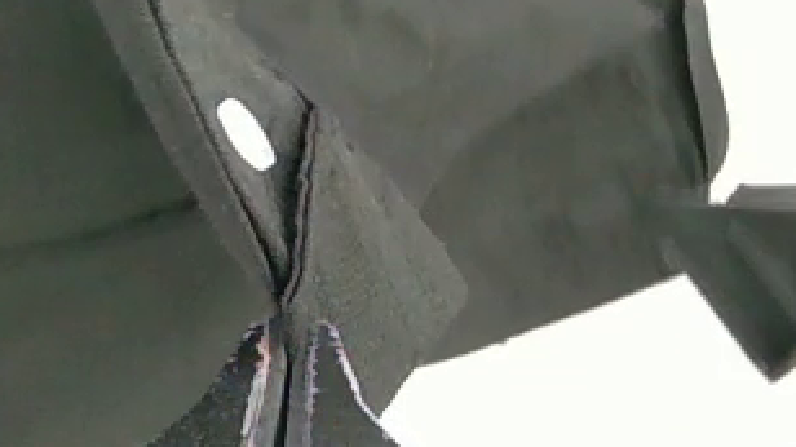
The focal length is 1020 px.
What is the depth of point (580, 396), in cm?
52.5
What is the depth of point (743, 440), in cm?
59.1
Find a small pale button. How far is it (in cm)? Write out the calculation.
Position in the image: (246, 133)
Opposite edges: (223, 101), (268, 167)
Apparent span = √((268 − 223)² + (167 − 101)²) = 80 px
True span ≈ 1.2 cm
Distance = focal length × true span / apparent span = 1020 × 1.2 / 80 = 15.3 cm
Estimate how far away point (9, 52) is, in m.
0.376
